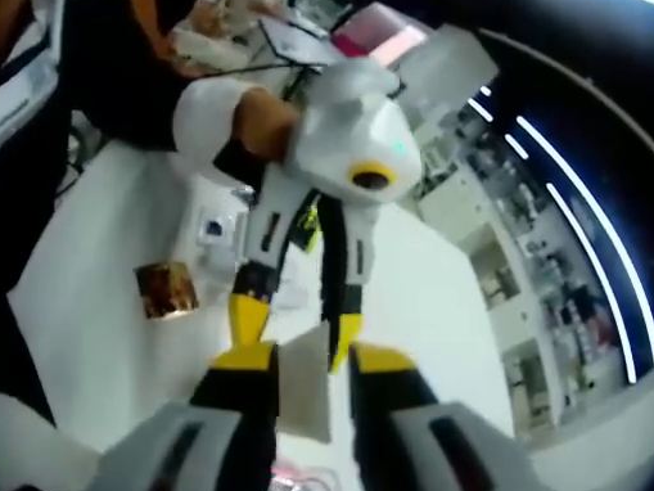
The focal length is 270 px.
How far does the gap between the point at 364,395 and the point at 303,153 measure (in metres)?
0.123

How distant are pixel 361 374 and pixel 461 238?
2662 millimetres

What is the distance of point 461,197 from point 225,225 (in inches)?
106.88

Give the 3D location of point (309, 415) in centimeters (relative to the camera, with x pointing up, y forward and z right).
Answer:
(-8.1, 10.9, -0.8)

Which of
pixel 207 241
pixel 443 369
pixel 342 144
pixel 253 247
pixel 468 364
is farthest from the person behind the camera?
pixel 468 364

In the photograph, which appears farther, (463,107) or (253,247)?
(463,107)

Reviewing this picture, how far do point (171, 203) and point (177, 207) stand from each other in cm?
1.1

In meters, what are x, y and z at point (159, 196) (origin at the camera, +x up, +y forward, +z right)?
(0.063, 0.303, -0.221)

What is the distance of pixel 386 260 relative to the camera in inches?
22.67

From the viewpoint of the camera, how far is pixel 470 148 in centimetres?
424.5

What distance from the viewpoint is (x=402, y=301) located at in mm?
533

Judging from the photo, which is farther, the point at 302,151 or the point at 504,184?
the point at 504,184

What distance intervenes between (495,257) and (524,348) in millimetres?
1203

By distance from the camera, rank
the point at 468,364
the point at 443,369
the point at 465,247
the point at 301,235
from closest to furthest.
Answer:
the point at 301,235 < the point at 443,369 < the point at 468,364 < the point at 465,247

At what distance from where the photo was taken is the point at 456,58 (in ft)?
10.769

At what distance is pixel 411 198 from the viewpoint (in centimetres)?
315.3

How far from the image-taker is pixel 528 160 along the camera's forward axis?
11.852ft

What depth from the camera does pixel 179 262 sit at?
28.0cm

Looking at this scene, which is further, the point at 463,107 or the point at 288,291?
the point at 463,107

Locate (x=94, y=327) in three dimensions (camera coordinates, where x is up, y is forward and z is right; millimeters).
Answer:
(-85, 178, -222)

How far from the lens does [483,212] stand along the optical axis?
227.3 cm

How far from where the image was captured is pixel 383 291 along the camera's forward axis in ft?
1.672

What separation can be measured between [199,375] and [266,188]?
20.6cm
